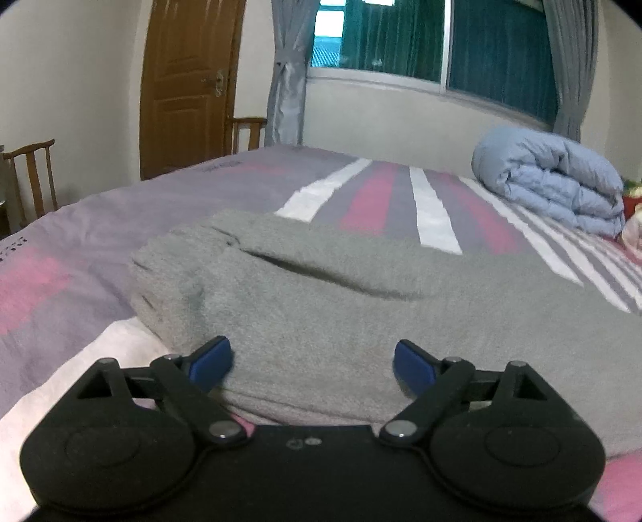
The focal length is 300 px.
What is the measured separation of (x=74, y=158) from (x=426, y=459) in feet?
6.846

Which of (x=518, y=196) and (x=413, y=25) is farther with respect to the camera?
(x=413, y=25)

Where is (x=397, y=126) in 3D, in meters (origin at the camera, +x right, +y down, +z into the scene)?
(0.449, -0.814, 1.463)

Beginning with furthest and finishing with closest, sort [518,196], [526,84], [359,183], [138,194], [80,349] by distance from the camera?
1. [526,84]
2. [518,196]
3. [359,183]
4. [138,194]
5. [80,349]

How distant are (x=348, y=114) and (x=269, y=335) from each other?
1.633 m

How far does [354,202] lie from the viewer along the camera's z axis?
1.522 ft

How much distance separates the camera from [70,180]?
1.304 meters

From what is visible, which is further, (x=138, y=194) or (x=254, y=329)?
(x=138, y=194)

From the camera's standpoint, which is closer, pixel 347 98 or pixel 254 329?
pixel 254 329

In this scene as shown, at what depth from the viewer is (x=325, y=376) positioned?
0.138 meters

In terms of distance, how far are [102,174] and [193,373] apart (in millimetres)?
2140

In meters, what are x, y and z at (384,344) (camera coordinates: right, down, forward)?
(0.039, 0.040, 0.163)

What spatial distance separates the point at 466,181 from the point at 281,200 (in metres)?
0.782

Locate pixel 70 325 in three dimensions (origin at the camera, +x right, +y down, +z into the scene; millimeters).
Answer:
(-169, 35, 153)

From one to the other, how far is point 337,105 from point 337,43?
41.8 cm

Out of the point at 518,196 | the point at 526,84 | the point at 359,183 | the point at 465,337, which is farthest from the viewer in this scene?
the point at 526,84

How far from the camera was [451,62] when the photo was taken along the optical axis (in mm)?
1262

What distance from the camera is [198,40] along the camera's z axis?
1.344 m

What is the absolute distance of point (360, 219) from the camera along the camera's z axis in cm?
38.8

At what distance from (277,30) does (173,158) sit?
105.1cm

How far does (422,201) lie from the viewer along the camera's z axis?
0.524m

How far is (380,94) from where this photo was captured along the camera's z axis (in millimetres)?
1404

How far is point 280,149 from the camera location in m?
1.005
